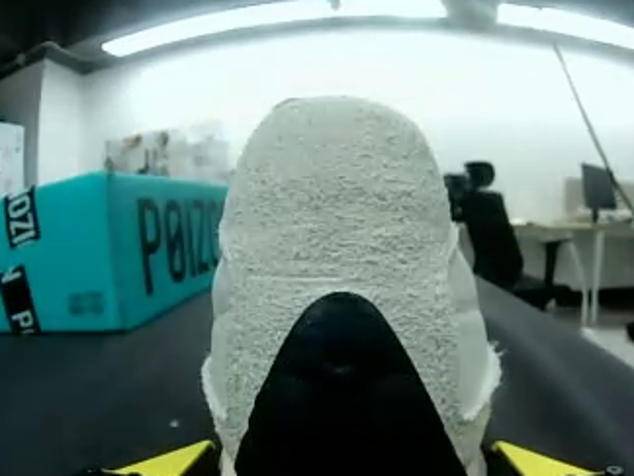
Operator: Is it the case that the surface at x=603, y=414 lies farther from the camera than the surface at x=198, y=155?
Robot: No.
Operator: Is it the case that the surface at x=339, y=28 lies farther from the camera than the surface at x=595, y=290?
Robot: Yes.
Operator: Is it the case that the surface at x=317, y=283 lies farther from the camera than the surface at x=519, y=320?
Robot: No.
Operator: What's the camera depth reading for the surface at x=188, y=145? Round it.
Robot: The camera is 3.1 metres from the surface at x=188, y=145.
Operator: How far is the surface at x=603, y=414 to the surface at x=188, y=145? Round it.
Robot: Straight line: 3.3 metres.
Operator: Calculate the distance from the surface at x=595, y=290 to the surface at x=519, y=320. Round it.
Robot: Somewhere around 2.9 metres.
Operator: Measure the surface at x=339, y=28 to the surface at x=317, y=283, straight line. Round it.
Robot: I'd say 3.7 metres.
